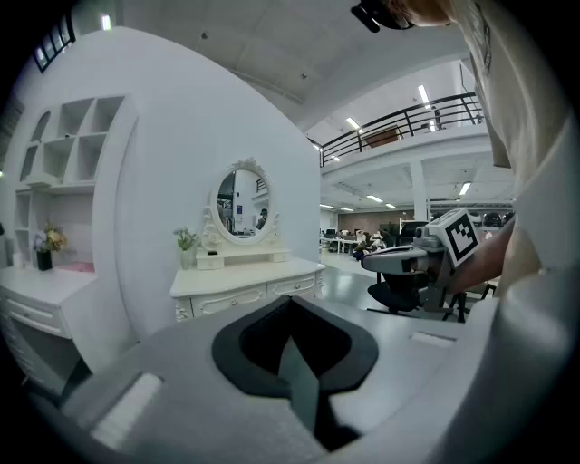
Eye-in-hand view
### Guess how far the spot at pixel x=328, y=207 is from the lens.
roughly 5.65 m

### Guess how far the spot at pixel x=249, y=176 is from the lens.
roughly 1.15 m

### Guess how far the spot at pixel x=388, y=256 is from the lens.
roughly 0.19 m

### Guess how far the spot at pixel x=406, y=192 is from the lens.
roughly 3.99 m

